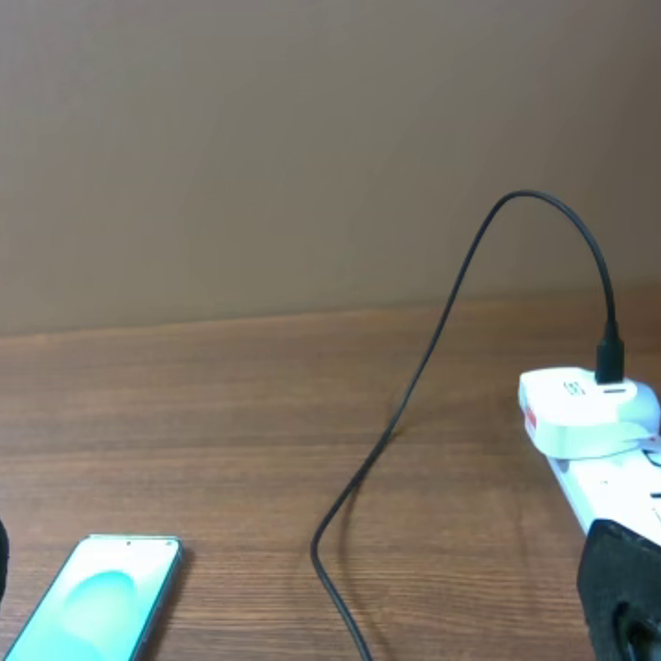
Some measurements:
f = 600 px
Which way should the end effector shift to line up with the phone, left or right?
left
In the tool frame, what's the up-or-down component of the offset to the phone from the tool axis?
down by 19.1 centimetres
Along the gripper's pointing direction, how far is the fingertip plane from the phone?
roughly 14.7 centimetres
